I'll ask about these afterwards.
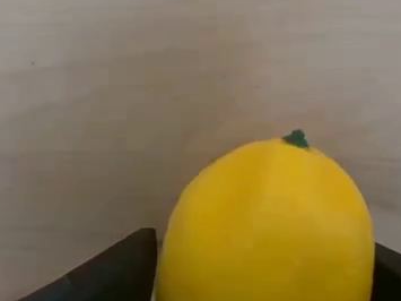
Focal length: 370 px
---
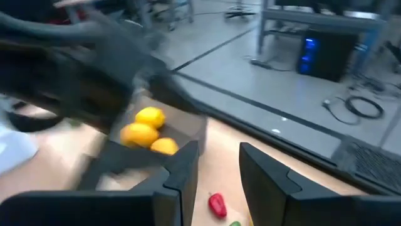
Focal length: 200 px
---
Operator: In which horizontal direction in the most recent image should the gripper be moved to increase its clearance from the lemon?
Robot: right
